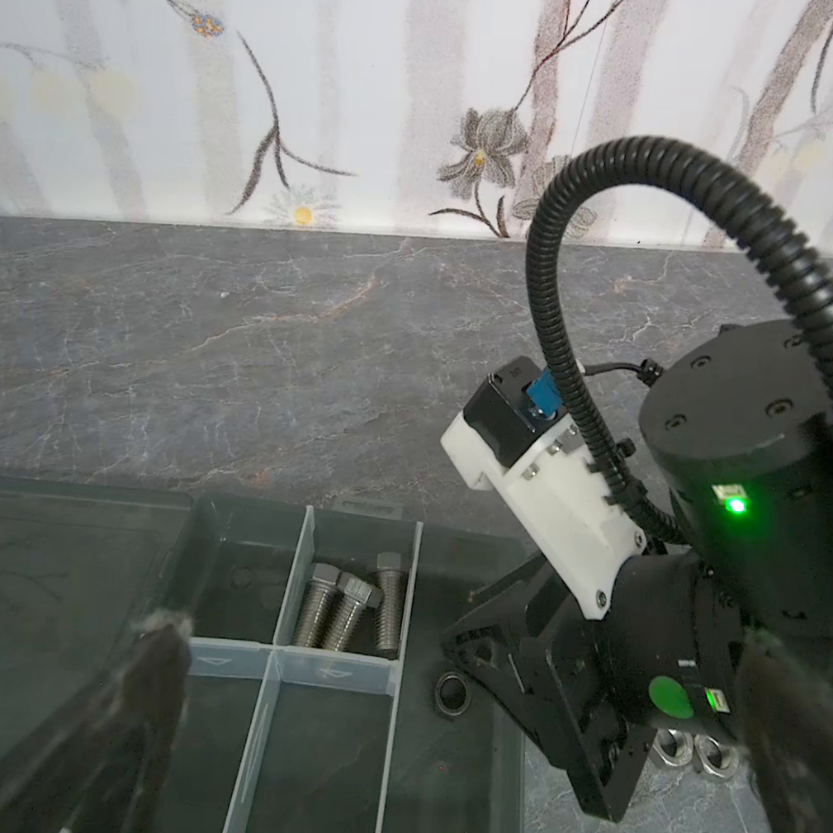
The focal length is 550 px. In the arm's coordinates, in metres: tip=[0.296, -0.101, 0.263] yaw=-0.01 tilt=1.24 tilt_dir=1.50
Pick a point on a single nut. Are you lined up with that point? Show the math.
Single nut: at (452, 693)
Spot straight below the gripper: (372, 829)
Offset right in the picture ≈ 0.040 m
Offset up in the picture ≈ 0.056 m
Picture right, in the arm's axes = (cos(yaw), sin(yaw)) = (cos(-0.01), sin(-0.01)) = (1.000, -0.010)
Picture up, in the arm's axes = (-sin(yaw), cos(yaw)) = (0.010, 1.000)
Move = offset right × picture right + offset up × picture up = 0.040 × (1.000, -0.010) + 0.056 × (0.010, 1.000) = (0.041, 0.056) m
Goal = tip + move = (0.296, -0.101) + (0.041, 0.056) = (0.337, -0.045) m
Length of the move = √(0.041² + 0.056²) = 0.069 m
Lined up (within 0.02 m)? 0.069 ≥ 0.02, so no
